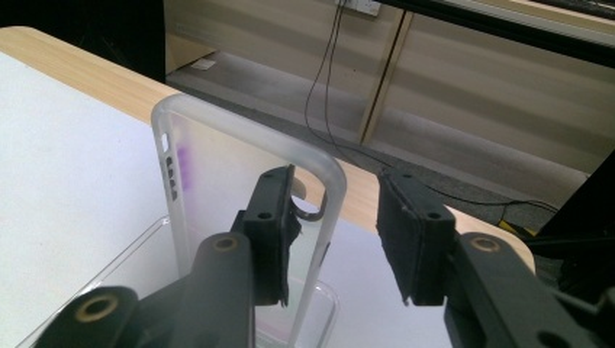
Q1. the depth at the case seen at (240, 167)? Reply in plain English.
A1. I'd estimate 104 mm.

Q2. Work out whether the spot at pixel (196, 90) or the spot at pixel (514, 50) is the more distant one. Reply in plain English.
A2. That's the spot at pixel (196, 90).

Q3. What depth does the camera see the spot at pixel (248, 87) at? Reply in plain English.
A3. Estimated at 1792 mm.

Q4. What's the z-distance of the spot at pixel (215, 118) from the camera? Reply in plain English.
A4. Close to 105 mm.

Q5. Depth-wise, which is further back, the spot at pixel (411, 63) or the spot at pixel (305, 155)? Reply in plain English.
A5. The spot at pixel (411, 63) sits farther back.

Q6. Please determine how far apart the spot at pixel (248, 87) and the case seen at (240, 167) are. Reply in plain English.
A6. That's roughly 1785 mm.

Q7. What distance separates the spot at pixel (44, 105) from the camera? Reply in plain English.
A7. Maybe 331 mm.

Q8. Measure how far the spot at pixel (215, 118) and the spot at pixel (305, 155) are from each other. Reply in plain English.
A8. Approximately 33 mm.

